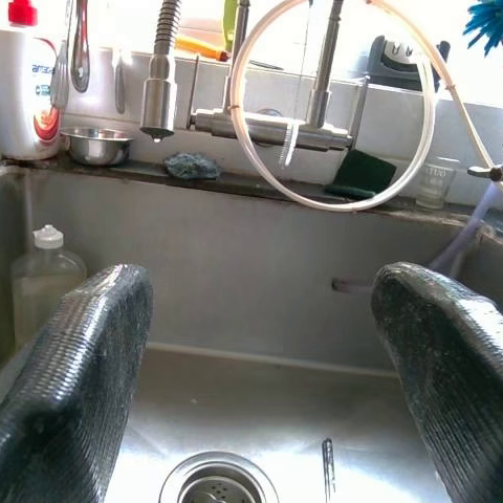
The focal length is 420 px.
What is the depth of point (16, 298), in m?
0.46
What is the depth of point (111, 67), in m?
0.49
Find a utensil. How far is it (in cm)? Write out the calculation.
Location: (91, 146)
Opposite edges: (66, 146), (129, 146)
Span in the image = 129 - 66 = 63 px
Actual span ~ 7.0 cm
Distance from the camera = focal length * actual span / span in the image = 420 * 7.0 / 63 = 46.7 cm
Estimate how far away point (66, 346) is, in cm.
6.2
